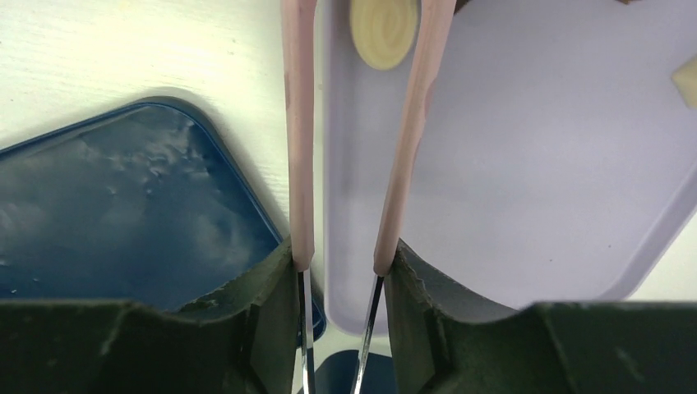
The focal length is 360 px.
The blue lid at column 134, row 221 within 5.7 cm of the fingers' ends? no
